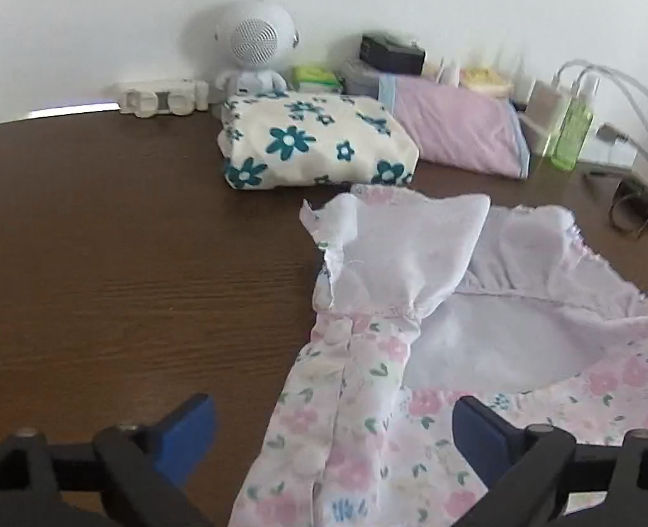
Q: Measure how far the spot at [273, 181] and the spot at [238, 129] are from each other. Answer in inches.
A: 2.0 in
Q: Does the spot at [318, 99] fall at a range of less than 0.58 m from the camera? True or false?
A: true
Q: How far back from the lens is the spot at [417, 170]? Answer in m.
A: 0.448 m
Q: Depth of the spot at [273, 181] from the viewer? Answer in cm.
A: 36.2 cm
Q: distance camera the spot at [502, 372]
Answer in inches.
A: 10.1 in
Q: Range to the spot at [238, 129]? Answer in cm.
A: 34.6 cm
